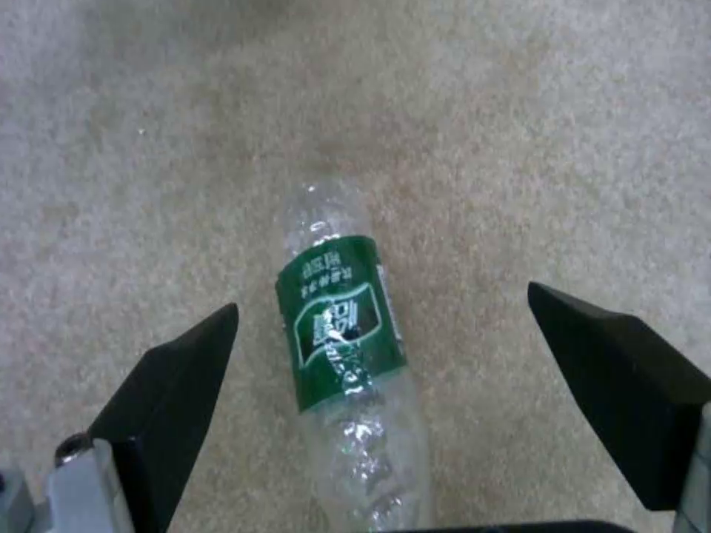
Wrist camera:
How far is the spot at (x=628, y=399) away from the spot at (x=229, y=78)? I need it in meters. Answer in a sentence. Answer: The segment joining the spot at (x=628, y=399) and the spot at (x=229, y=78) has a length of 0.293 meters.
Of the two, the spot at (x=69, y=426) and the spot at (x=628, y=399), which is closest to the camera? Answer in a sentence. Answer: Of the spot at (x=69, y=426) and the spot at (x=628, y=399), the camera is closer to the spot at (x=628, y=399).
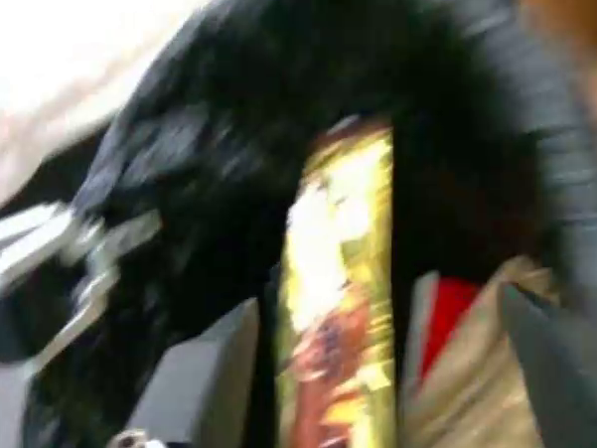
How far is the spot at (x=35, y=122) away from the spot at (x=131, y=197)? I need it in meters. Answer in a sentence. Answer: The segment joining the spot at (x=35, y=122) and the spot at (x=131, y=197) has a length of 0.358 meters.
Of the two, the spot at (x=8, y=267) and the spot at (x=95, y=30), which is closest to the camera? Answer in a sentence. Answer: Of the spot at (x=8, y=267) and the spot at (x=95, y=30), the camera is closer to the spot at (x=8, y=267).
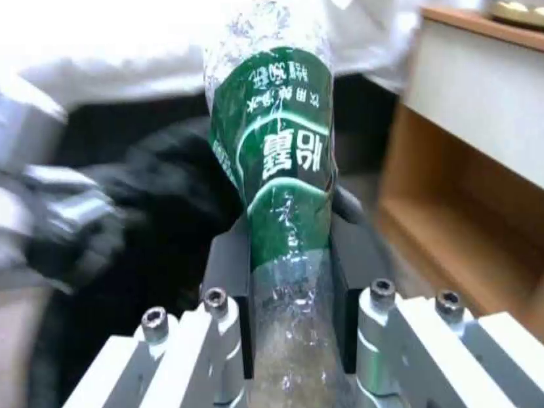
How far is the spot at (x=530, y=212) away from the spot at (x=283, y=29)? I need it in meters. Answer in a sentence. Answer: The segment joining the spot at (x=530, y=212) and the spot at (x=283, y=29) has a length of 0.951 meters.
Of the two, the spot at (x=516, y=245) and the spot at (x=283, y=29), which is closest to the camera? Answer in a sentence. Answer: Of the spot at (x=516, y=245) and the spot at (x=283, y=29), the camera is closer to the spot at (x=283, y=29).
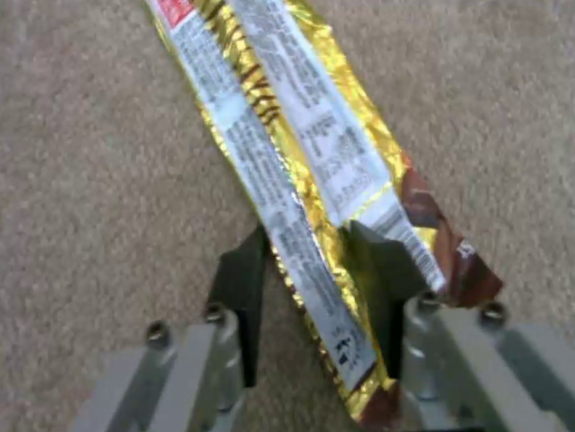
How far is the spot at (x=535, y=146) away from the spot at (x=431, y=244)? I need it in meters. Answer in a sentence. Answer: The segment joining the spot at (x=535, y=146) and the spot at (x=431, y=244) has a length of 0.075 meters.
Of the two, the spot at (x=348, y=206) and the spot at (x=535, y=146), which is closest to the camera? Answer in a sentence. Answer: Of the spot at (x=348, y=206) and the spot at (x=535, y=146), the camera is closer to the spot at (x=348, y=206).
